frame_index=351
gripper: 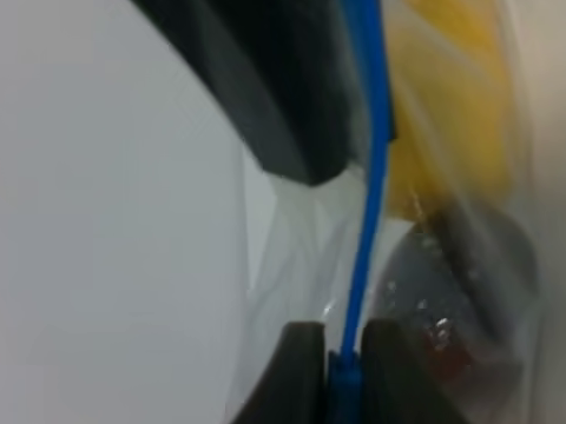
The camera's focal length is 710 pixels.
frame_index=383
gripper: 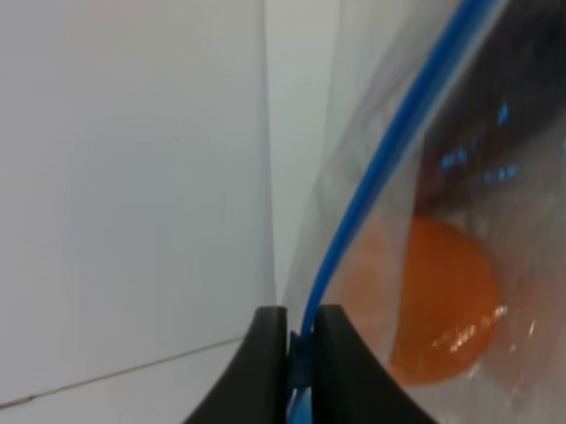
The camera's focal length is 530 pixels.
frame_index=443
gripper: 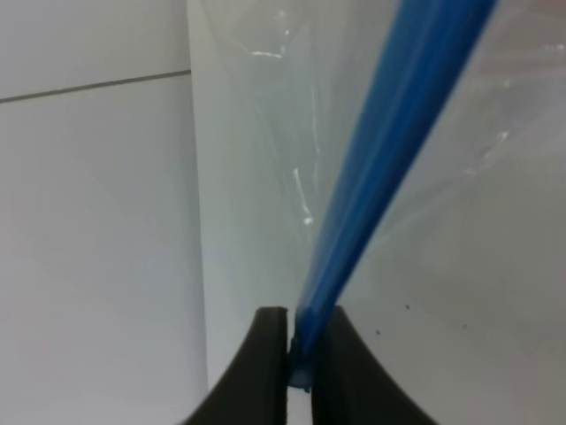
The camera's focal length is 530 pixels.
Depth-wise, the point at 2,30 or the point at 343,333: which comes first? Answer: The point at 343,333.
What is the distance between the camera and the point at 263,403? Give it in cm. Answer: 8.4 cm.
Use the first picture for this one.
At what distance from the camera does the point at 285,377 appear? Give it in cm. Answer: 10.0 cm.
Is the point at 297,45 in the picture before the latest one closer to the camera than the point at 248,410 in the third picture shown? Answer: No.
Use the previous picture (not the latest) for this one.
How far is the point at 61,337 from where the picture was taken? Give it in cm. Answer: 41.8 cm.
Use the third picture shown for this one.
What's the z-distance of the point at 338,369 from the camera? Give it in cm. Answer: 9.4 cm.
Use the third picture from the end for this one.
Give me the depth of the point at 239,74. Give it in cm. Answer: 11.3 cm.
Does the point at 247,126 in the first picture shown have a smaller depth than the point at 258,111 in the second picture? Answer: Yes.
